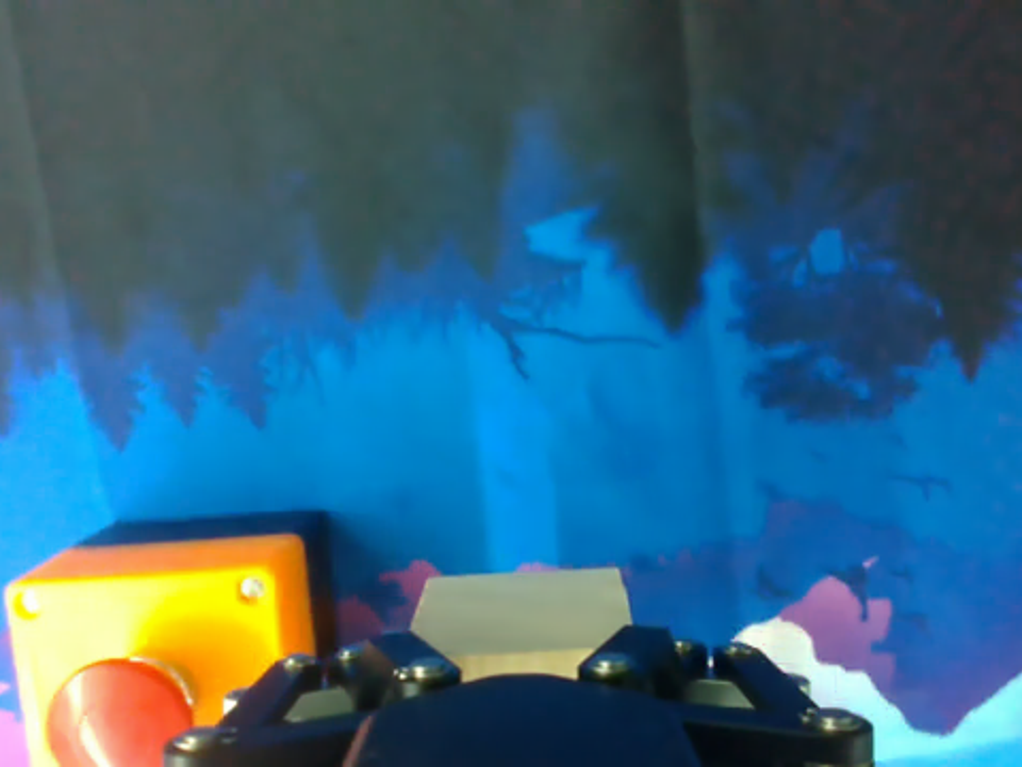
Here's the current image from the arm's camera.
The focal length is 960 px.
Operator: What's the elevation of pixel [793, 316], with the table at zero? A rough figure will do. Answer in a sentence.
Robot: It's 0 centimeters up.
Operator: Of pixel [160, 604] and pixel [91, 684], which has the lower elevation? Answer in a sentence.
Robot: It's pixel [160, 604].
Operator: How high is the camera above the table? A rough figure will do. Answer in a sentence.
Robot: The camera is at 32 centimeters.
